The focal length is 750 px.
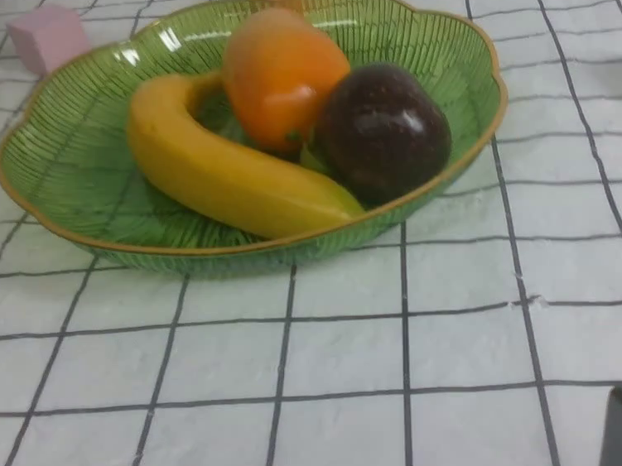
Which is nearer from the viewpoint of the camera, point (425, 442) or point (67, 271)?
point (425, 442)

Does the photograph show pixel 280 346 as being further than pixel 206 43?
No

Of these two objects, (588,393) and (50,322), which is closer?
(588,393)

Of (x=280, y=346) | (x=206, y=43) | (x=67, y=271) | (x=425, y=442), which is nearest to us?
(x=425, y=442)

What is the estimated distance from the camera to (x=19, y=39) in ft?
1.692

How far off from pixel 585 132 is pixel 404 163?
0.382 ft

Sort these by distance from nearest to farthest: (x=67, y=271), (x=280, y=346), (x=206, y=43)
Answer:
(x=280, y=346) < (x=67, y=271) < (x=206, y=43)

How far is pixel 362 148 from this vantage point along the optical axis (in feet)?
1.064

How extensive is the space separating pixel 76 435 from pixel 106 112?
0.677 ft

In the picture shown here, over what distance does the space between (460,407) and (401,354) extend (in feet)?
0.108

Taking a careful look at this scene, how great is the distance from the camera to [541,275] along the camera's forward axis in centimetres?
30.5

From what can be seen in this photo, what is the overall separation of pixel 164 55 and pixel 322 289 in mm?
211

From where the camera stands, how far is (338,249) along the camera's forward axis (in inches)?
12.53

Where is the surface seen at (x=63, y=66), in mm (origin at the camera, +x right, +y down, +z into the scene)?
(-130, -88, 411)

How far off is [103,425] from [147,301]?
0.065 m

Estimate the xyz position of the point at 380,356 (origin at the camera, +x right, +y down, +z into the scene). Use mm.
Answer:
(27, 47, 285)

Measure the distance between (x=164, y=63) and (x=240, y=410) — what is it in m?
0.253

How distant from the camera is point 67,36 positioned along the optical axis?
1.688 ft

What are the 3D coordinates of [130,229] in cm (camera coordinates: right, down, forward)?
(-8.6, -0.1, 36.6)

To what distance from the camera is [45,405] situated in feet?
0.963

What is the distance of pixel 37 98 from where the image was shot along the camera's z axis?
389 millimetres

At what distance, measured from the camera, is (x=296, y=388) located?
28.0 centimetres

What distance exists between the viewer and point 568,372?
265mm
